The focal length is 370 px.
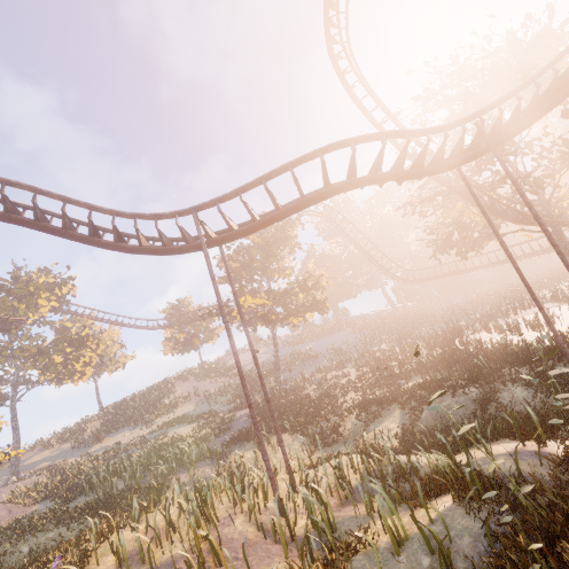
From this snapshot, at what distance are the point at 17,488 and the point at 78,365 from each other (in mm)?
13209

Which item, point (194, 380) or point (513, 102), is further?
point (194, 380)

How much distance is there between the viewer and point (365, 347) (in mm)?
41674

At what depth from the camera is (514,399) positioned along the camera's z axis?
532 inches

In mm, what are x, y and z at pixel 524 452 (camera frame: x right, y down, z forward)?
(5778, 4041, 9058)

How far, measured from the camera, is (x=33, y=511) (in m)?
20.6

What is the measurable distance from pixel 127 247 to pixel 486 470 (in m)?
12.6

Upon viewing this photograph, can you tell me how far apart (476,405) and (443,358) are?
35.9 feet

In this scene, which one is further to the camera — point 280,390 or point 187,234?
point 280,390

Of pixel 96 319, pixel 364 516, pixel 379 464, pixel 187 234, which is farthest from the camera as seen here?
pixel 96 319

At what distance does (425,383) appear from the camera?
18.4 metres

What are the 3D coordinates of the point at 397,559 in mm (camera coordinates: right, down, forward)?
(1939, 4728, 6463)

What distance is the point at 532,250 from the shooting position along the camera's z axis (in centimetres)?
4028

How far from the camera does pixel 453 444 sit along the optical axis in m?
12.3

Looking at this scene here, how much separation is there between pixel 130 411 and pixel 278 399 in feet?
86.1

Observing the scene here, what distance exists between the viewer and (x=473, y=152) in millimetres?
13601

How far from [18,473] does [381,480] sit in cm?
3607

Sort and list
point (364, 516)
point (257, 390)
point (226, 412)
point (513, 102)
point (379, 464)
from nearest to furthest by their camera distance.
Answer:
point (364, 516), point (379, 464), point (513, 102), point (226, 412), point (257, 390)

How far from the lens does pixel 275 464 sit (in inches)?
699

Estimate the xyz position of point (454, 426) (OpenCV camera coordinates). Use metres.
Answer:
(6.44, 5.36, 14.16)

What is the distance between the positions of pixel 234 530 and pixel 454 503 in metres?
5.25

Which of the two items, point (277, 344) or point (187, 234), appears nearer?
point (187, 234)

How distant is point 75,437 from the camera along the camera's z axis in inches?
1554
